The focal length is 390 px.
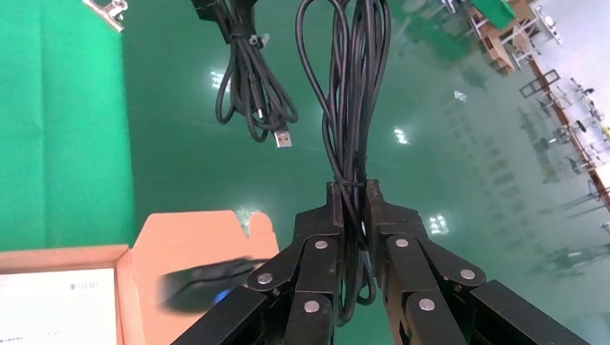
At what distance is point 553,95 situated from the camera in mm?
4137

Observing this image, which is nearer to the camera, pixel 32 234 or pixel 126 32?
pixel 32 234

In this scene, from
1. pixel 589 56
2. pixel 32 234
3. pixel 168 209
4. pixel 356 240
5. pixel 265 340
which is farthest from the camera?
pixel 589 56

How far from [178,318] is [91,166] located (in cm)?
26.6

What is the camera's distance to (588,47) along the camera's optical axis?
405.1 cm

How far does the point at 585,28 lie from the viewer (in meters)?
4.08

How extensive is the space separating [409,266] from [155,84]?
0.73 metres

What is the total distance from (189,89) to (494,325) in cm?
78.4

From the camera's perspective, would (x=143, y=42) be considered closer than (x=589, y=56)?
Yes

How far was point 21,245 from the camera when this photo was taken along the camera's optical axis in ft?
1.63

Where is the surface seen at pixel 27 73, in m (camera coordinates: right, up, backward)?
(-0.407, 0.144, -0.604)

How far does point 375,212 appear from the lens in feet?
0.43

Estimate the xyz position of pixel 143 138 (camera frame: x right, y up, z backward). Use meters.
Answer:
(-0.270, 0.057, -0.678)

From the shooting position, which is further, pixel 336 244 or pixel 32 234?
pixel 32 234

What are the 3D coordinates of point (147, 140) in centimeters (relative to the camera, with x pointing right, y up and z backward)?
(-26.4, 5.4, -67.9)

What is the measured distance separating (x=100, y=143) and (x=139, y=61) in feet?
0.66

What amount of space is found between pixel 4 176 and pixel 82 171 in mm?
90

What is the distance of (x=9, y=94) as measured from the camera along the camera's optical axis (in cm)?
57.5

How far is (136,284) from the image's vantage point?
0.50 m

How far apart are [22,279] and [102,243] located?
0.10 m

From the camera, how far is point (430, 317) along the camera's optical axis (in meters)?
0.08

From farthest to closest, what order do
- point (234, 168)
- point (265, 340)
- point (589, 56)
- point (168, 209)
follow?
point (589, 56) → point (234, 168) → point (168, 209) → point (265, 340)

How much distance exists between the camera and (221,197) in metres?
0.72
